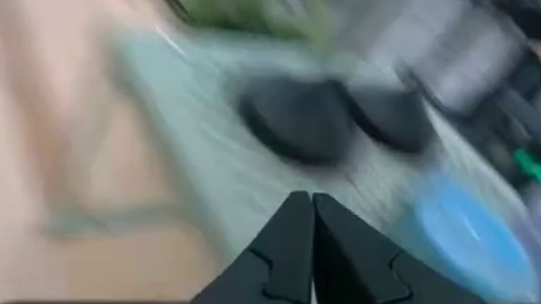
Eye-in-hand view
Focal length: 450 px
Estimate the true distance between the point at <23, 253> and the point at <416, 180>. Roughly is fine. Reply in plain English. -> The estimated distance from the point at <416, 180> to the point at <23, 253> is 22 centimetres.
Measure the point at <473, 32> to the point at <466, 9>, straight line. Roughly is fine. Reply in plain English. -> A string stretched from the point at <473, 32> to the point at <466, 9> would measure 14 centimetres.
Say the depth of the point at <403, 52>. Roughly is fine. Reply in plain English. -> The camera is separated from the point at <403, 52> by 274 centimetres.
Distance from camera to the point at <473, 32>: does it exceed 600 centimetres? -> no
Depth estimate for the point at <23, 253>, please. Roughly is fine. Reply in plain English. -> Along the camera's viewing axis, the point at <23, 253> is 26 centimetres out.
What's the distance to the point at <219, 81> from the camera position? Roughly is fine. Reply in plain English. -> In camera coordinates, the point at <219, 81> has a depth of 20 centimetres.
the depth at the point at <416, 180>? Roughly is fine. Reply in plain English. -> The point at <416, 180> appears at a camera distance of 22 centimetres.
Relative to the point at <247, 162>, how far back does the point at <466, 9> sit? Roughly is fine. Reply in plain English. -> The distance from the camera to the point at <466, 9> exceeds that to the point at <247, 162> by 235 centimetres.
